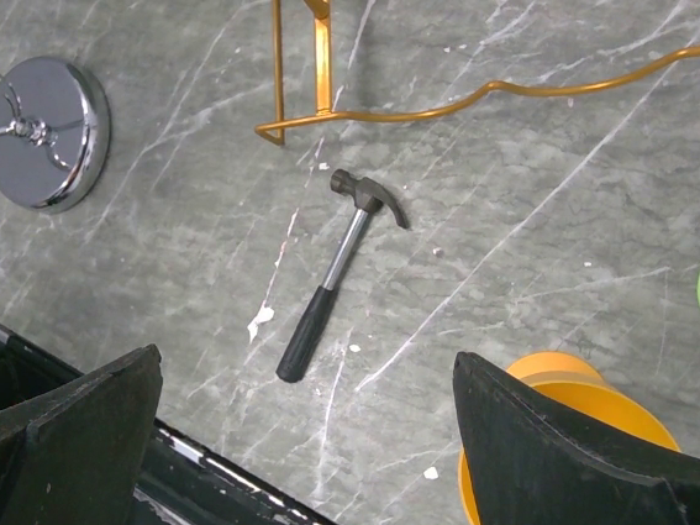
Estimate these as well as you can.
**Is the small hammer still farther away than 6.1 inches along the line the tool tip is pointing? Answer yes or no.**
Yes.

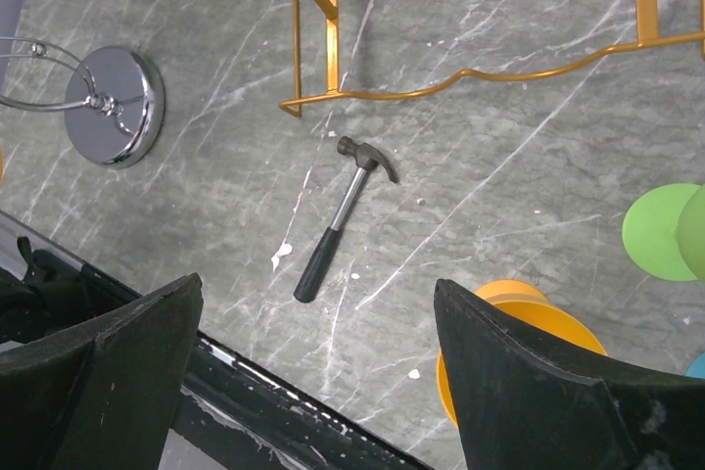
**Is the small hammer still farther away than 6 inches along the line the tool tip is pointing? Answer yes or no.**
Yes.

